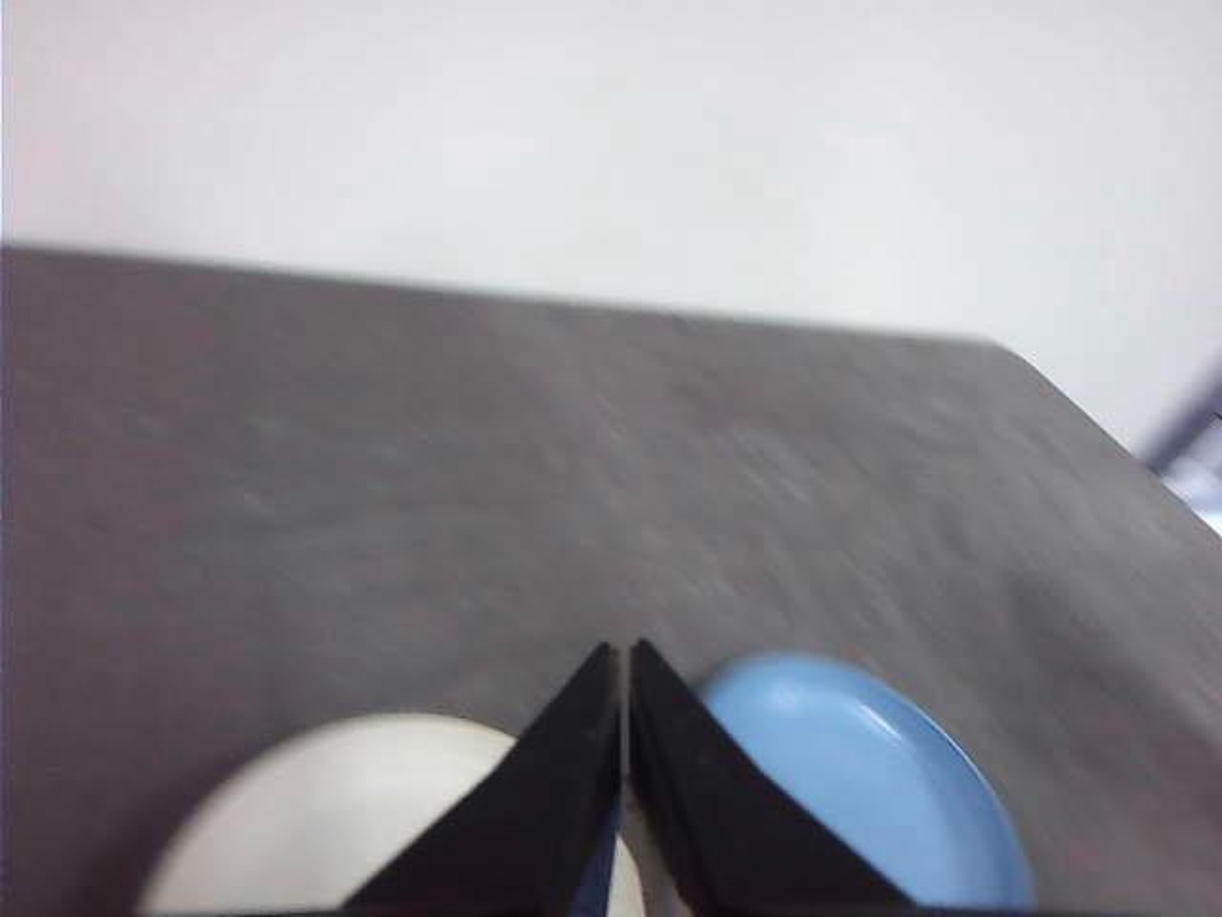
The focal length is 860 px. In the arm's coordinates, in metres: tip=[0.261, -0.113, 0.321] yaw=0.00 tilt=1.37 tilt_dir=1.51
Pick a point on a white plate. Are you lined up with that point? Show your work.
White plate: pixel (291, 835)
Spot straight below the gripper: below the picture
Error right in the picture ≈ -0.063 m
Error up in the picture ≈ 0.143 m
Picture right, in the arm's axes = (cos(yaw), sin(yaw)) = (cos(0.00), sin(0.00)) = (1.000, 0.000)
Picture up, in the arm's axes = (-sin(yaw), cos(yaw)) = (0.000, 1.000)
Move = error right × picture right + error up × picture up = -0.063 × (1.000, 0.000) + 0.143 × (0.000, 1.000) = (-0.063, 0.143) m
Target = tip + move = (0.261, -0.113) + (-0.063, 0.143) = (0.198, 0.030) m
Distance to move = √((-0.063)² + 0.143²) = 0.156 m
Lined up (within 0.02 m)? 0.156 ≥ 0.02, so no
